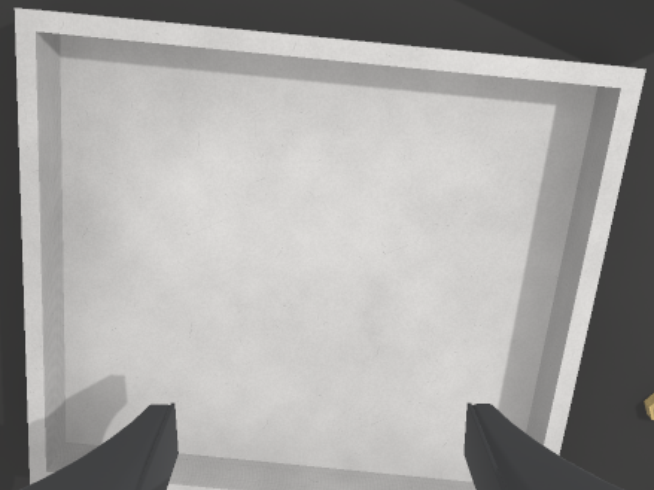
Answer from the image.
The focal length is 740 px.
the point at <645, 265> distance from lens - 10.6 inches
Euclidean distance the point at <426, 136> to the tray located at <307, 253> - 2.3 inches
camera-to-tray located at <307, 253> distance - 10.5 inches
measured depth of the point at <195, 63> - 9.8 inches
the point at <614, 256> camera distance - 10.5 inches
the point at <645, 265> distance from the point at <529, 140> - 2.6 inches
